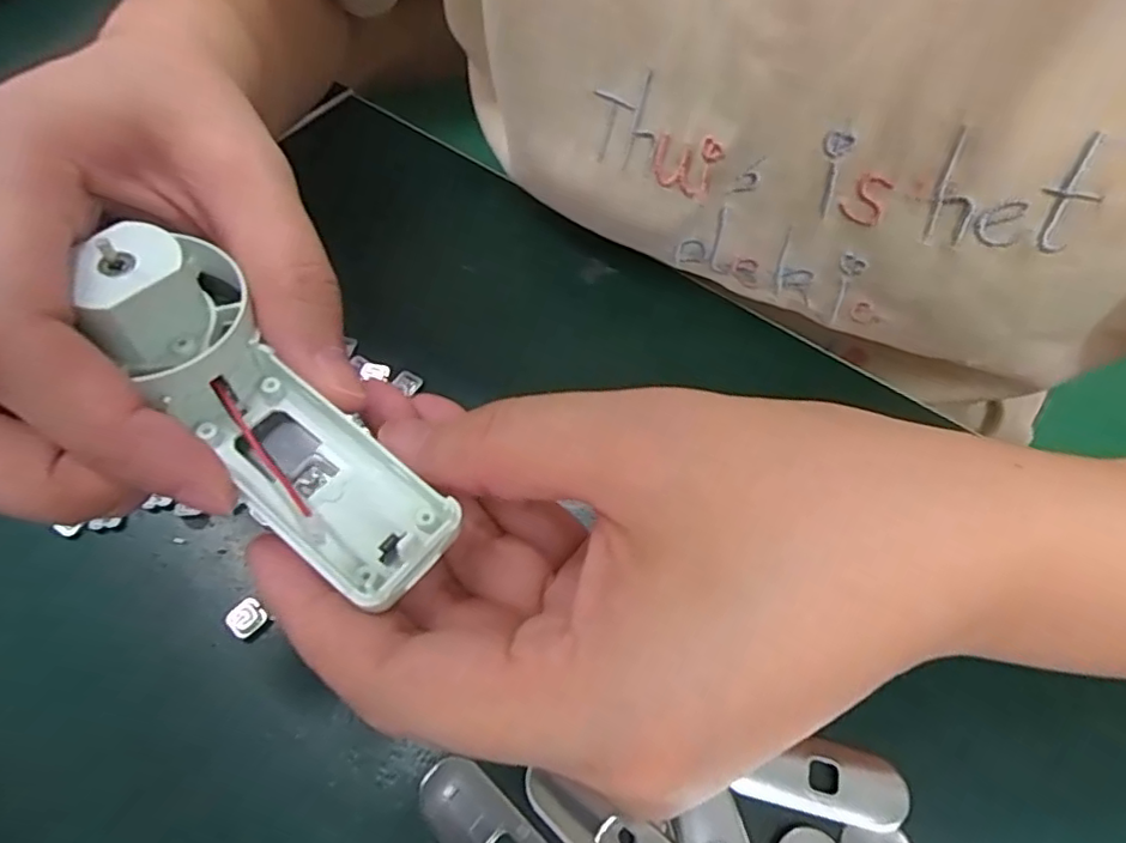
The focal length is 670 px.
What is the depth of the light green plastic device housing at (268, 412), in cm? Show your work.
Edge pixels: (97, 232), (420, 578)
Physical size ≈ 9.1 cm
Size in the image = √((420 - 97)² + (578 - 232)²) = 473 px
Distance = focal length · physical size / size in the image = 670 · 9.1 / 473 = 12.9 cm
